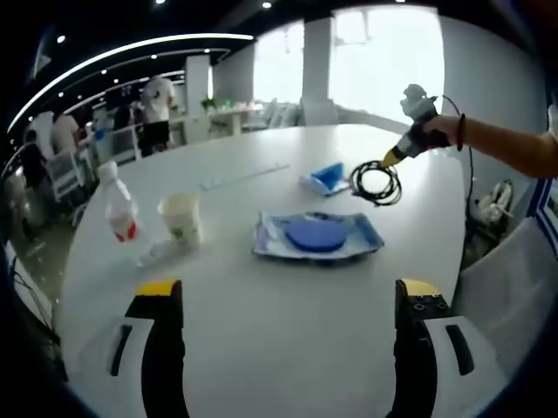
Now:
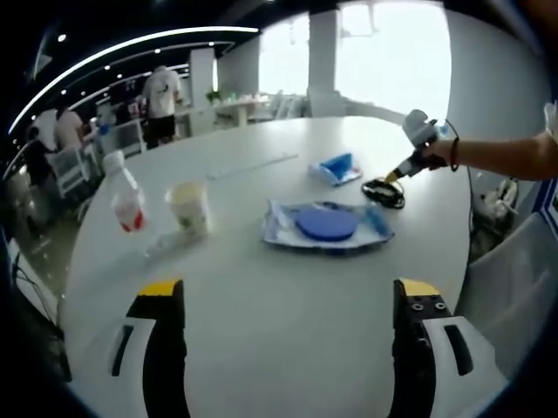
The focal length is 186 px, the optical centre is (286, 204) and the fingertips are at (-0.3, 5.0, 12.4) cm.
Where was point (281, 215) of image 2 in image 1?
[271, 226]
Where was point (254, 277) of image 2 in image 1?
[244, 287]
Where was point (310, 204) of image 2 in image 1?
[301, 215]
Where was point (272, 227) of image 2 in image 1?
[262, 238]
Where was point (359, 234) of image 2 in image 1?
[349, 244]
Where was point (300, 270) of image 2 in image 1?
[290, 280]
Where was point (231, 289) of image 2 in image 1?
[222, 298]
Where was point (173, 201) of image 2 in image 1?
[166, 212]
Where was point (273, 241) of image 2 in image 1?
[263, 252]
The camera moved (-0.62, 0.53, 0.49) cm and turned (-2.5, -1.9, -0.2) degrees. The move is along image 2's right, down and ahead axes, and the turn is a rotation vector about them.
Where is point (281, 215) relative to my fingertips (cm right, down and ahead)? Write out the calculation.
Match in image 1: (271, 226)
Lens distortion: small
With the camera's turn undone = (271, 226) rotated by (2.5, 1.9, 0.2) degrees = (277, 218)
Shift in x = 277 - 281 = -4 px, too small to triangulate
Estimated depth ≈ 31.8 cm
Right of the camera = (x - centre x) · depth / focal length = (281 - 286) · 31.8 / 186 = -0.9 cm
Down from the camera = (y - centre y) · depth / focal length = (215 - 204) · 31.8 / 186 = 1.9 cm
Offset = (right, down, depth) - fingertips = (-0.9, 1.9, 31.8) - (-0.3, 5.0, 12.4) = (-0.6, -3.1, 19.4) cm
Between the fingers? no
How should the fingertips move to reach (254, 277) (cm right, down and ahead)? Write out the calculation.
Match in image 1: (244, 287)
Lens distortion: small
With the camera's turn undone = (244, 287) rotated by (2.5, 1.9, 0.2) degrees = (251, 277)
Shift in x = 251 - 254 = -3 px, too small to triangulate
Estimated depth ≈ 22.8 cm
Right of the camera ≈ -4.3 cm
Down from the camera ≈ 9.6 cm
Offset = (right, down, depth) - fingertips = (-4.3, 9.6, 22.8) - (-0.3, 5.0, 12.4) = (-4.0, 4.6, 10.4) cm
Between the fingers? no
